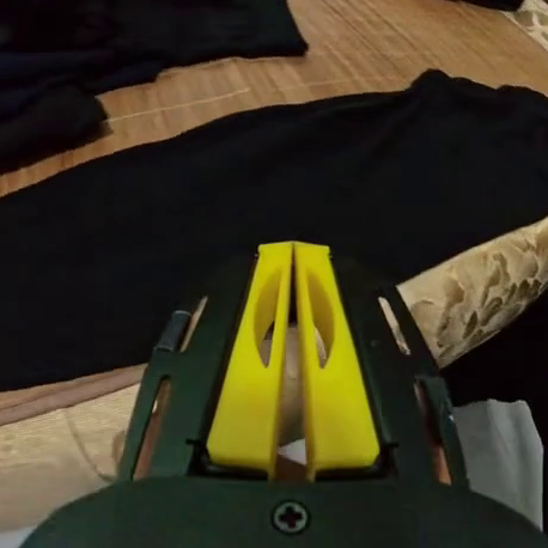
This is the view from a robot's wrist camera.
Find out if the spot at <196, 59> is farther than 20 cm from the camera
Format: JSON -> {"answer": true}
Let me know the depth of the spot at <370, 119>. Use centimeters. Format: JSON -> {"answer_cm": 42.0}
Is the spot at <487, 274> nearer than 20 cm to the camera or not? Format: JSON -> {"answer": false}
